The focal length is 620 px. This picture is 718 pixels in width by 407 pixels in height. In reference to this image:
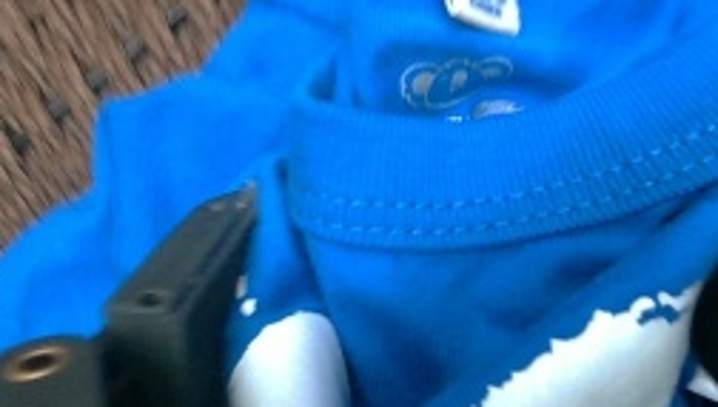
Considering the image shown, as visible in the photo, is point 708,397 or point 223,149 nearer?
point 708,397

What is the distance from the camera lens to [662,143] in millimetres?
70

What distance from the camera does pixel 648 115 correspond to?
0.071m

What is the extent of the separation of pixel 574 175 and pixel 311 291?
0.120ft

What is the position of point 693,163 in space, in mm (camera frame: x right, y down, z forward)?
(39, -5, 69)

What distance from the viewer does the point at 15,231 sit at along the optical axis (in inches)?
5.69

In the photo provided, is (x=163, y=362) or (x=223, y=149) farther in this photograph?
(x=223, y=149)

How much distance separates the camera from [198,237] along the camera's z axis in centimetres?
8.3

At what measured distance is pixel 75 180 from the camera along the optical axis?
0.141 m

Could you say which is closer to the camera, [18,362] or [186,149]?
[18,362]

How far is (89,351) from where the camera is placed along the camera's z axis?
0.216 feet

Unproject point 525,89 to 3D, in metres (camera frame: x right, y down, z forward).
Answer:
(0.023, -0.015, 0.082)

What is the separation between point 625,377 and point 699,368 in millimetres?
25

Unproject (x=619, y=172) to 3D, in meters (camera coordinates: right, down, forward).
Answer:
(0.031, -0.004, 0.071)

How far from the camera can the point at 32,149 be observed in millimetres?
145

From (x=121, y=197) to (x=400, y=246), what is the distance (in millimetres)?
53

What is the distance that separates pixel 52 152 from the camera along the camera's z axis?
0.142 m

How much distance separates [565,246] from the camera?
73 millimetres

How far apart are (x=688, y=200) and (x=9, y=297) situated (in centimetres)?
10.5

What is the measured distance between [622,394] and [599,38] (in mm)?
45
